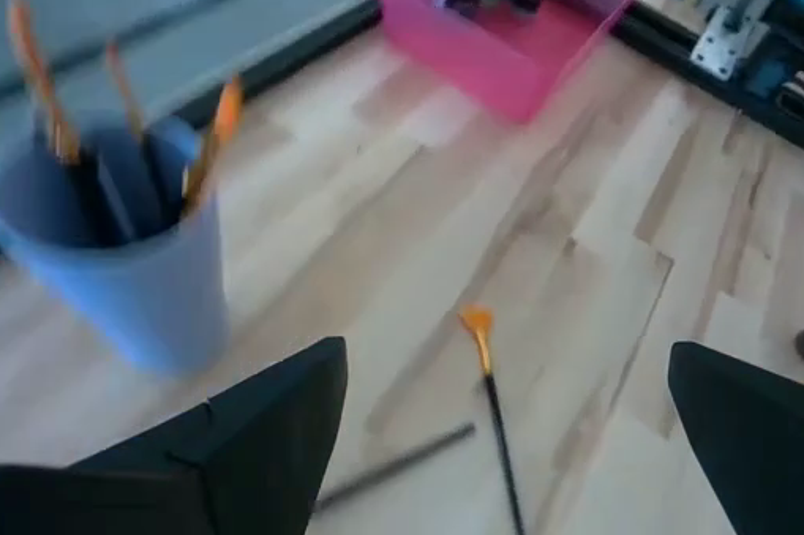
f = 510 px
Is the pink tray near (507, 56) positioned less than 280 millimeters from the arm's fingertips? Answer yes or no.
no
